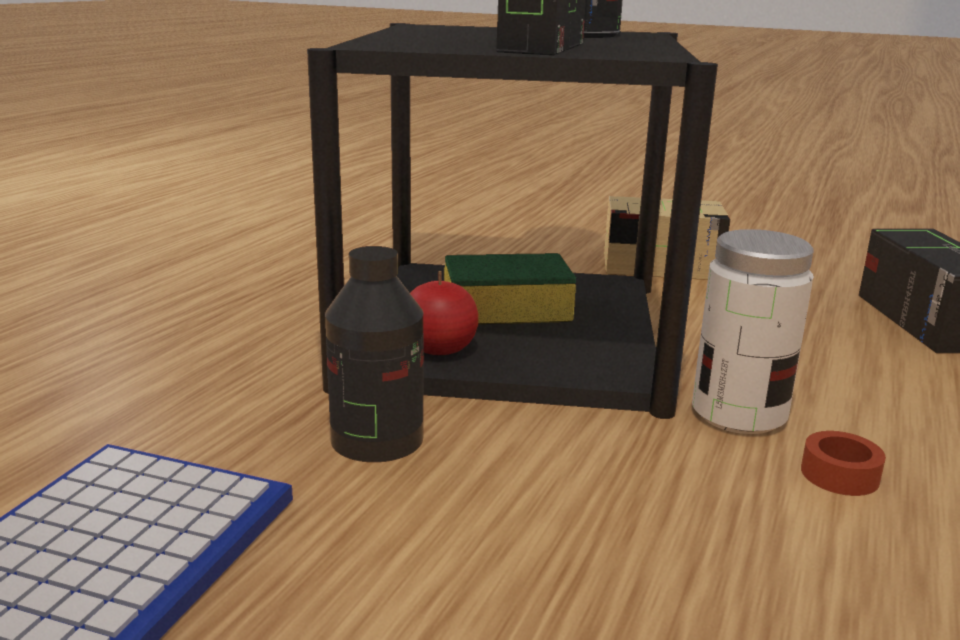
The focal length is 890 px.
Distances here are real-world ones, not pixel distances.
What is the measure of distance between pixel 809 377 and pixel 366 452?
0.360 m

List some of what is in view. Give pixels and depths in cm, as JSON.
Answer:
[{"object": "jar", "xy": [752, 330], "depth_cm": 57.7}, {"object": "bottle", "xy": [375, 361], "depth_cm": 53.8}]

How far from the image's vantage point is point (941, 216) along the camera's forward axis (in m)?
1.169

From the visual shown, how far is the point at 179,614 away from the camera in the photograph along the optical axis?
425 mm

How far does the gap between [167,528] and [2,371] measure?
11.43 inches

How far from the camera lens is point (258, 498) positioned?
1.638ft

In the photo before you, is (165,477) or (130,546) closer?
(130,546)

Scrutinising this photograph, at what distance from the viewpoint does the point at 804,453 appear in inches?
22.16

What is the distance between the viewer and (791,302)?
57.0 cm

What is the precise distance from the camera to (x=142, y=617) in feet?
1.338

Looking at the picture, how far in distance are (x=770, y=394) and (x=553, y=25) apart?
0.921 feet

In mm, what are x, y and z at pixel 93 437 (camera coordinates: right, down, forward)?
(-255, 77, 585)

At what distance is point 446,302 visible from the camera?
656mm

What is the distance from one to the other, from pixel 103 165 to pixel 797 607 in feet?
3.921

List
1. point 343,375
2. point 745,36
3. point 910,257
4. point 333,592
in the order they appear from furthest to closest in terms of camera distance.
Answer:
point 745,36, point 910,257, point 343,375, point 333,592

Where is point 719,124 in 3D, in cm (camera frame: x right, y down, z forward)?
(48.7, -39.8, 180.4)

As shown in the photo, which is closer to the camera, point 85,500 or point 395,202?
point 85,500

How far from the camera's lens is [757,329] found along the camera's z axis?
57.6 centimetres
